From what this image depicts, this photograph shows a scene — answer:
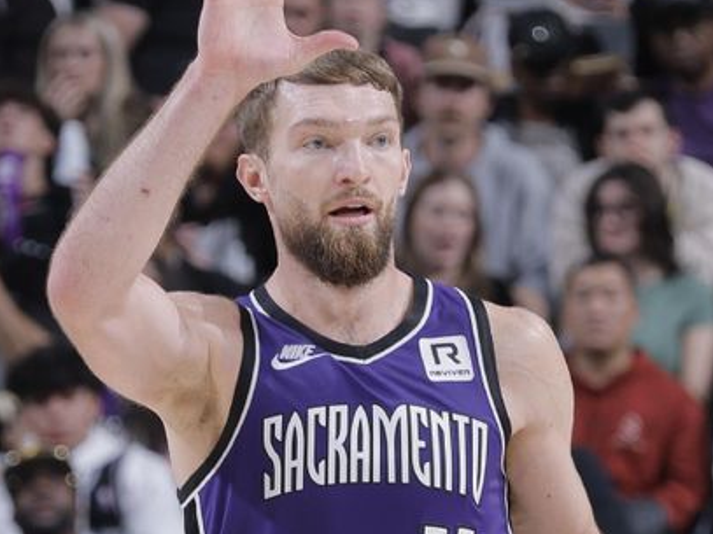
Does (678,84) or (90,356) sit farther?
(678,84)

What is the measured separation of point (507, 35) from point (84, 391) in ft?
14.3

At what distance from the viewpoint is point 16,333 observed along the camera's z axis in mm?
19319

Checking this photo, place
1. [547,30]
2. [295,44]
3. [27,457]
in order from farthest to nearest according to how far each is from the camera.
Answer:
[547,30], [27,457], [295,44]

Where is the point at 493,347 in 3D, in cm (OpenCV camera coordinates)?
(26, 15, 1001)

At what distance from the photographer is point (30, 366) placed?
59.7 feet

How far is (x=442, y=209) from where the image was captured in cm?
1914

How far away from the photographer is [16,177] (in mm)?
20464

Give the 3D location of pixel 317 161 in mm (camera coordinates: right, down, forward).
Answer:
(-70, -190, 9666)

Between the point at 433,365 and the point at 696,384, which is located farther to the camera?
the point at 696,384

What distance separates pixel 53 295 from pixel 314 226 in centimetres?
82

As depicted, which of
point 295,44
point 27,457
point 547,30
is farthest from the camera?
point 547,30

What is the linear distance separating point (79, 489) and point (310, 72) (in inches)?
323

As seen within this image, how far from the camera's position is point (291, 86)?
9.82 meters

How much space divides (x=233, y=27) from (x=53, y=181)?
39.1 feet

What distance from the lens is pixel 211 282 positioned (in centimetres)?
1943

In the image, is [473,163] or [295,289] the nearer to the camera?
[295,289]

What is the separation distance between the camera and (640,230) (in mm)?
19449

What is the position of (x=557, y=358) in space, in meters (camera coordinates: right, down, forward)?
(0.38, 0.17, 10.12)

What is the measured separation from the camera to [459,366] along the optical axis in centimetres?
988

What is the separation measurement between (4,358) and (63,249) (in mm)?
10476

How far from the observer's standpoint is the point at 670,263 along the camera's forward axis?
64.1 ft

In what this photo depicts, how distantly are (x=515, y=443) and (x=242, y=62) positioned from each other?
1.42 meters
